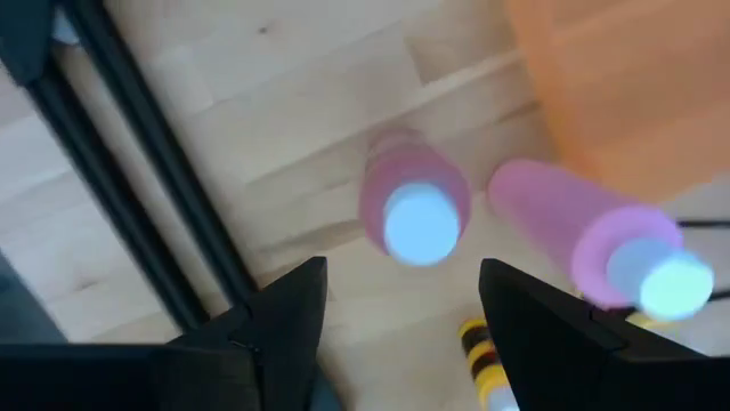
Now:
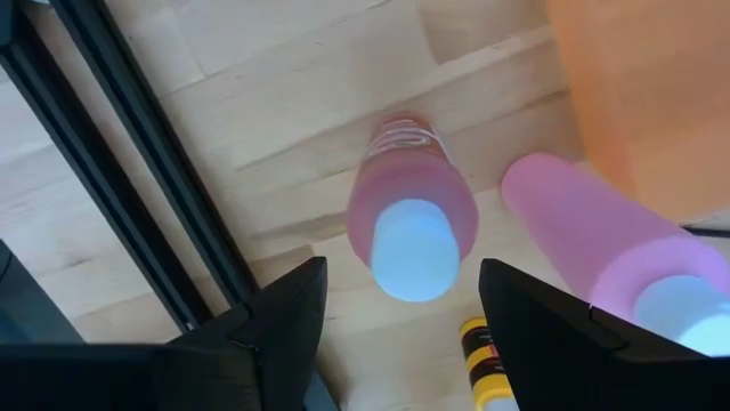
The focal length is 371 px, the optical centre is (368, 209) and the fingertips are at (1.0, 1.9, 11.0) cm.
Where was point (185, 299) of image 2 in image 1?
[196, 317]
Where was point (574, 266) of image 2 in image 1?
[553, 241]
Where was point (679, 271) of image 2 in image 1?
[639, 235]
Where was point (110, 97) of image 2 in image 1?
[129, 125]
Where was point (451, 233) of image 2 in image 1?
[449, 207]
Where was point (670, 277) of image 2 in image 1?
[632, 241]
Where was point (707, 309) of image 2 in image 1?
[662, 261]
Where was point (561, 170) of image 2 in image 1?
[539, 170]
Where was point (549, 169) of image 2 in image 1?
[528, 170]
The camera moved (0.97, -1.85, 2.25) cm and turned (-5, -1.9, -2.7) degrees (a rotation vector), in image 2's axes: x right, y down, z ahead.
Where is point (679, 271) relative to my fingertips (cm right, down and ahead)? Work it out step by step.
Same point in image 1: (639, 235)
Lens distortion: small
Corrected for the turn = (639, 235) rotated by (5, 1.9, 2.7) degrees = (656, 216)
Parallax in y = 216 − 271 = -55 px
Pixels from centre = 216 − 209 = 7 px
Depth = (focal length × move down − pixels from centre × move ahead) ÷ parallax = (371 × (-1.85) − 7 × 2.25) ÷ (-55) = (-686.35 − 15.75) ÷ (-55) = -702.1 ÷ (-55) = 12.8 cm
Right of the camera ≈ 10.9 cm
Down from the camera ≈ 2.2 cm
Offset = (right, down, depth) − fingertips = (10.9, 2.2, 12.8) − (1.0, 1.9, 11.0) = (9.9, 0.3, 1.8) cm
Would the fingertips close on that exact spot? no
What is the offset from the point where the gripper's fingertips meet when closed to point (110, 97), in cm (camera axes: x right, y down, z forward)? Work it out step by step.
Same point in image 1: (129, 125)
Lens distortion: small
Corrected for the turn = (129, 125) rotated by (5, 1.9, 2.7) degrees = (145, 81)
Parallax in x = 145 − 110 = 35 px
Pixels from centre = 145 − 368 = -223 px
Depth = (focal length × move right − pixels from centre × move ahead) ÷ parallax = (371 × 0.97 − (-223) × 2.25) ÷ 35 = (359.87 − (-501.75)) ÷ 35 = 861.62 ÷ 35 = 24.6 cm
Right of the camera ≈ -17.4 cm
Down from the camera ≈ -7.5 cm
Offset = (right, down, depth) − fingertips = (-17.4, -7.5, 24.6) − (1.0, 1.9, 11.0) = (-18.4, -9.4, 13.6) cm
Would the fingertips close on that exact spot? no
